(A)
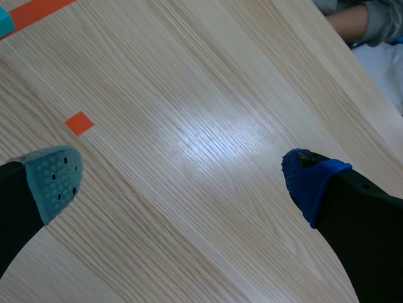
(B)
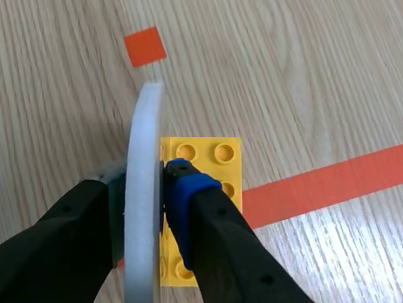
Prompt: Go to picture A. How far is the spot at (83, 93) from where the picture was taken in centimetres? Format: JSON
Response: {"value_cm": 25.5}

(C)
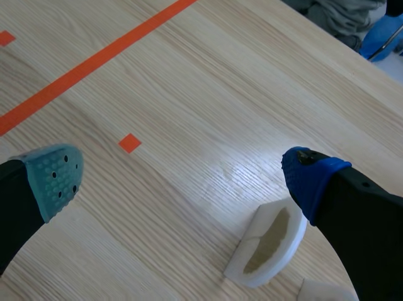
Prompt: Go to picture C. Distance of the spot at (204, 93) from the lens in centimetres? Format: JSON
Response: {"value_cm": 34.2}

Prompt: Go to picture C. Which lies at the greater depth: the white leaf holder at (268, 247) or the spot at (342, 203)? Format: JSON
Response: {"value": "white leaf holder at (268, 247)"}

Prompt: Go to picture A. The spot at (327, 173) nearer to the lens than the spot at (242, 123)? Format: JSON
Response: {"value": true}

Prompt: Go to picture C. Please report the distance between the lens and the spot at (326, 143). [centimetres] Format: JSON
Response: {"value_cm": 34.9}

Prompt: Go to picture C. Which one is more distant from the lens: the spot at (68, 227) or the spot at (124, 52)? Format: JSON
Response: {"value": "spot at (124, 52)"}

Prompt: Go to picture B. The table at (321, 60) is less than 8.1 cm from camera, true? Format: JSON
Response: {"value": false}

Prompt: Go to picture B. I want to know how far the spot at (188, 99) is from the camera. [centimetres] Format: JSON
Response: {"value_cm": 19.0}

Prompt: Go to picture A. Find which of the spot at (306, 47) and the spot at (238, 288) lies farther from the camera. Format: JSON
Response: {"value": "spot at (306, 47)"}

